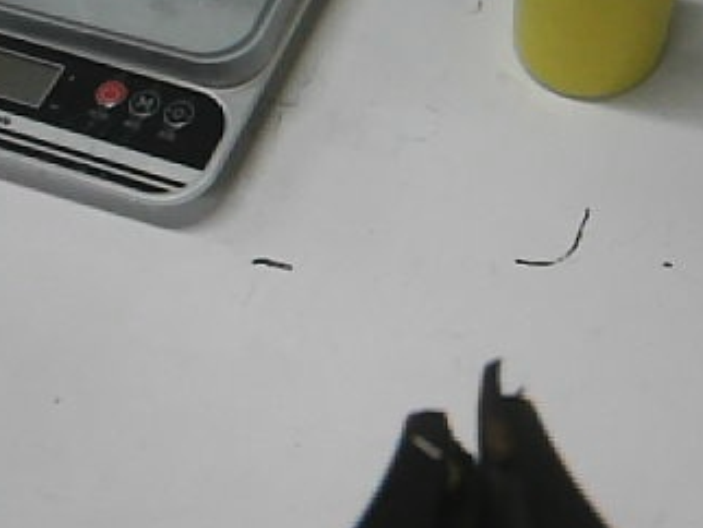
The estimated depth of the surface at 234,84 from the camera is 42.3cm.
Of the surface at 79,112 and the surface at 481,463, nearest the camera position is the surface at 481,463.
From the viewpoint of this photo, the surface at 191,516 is 37.0cm away.
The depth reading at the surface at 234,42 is 41.5cm.
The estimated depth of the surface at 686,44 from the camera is 43.9cm.
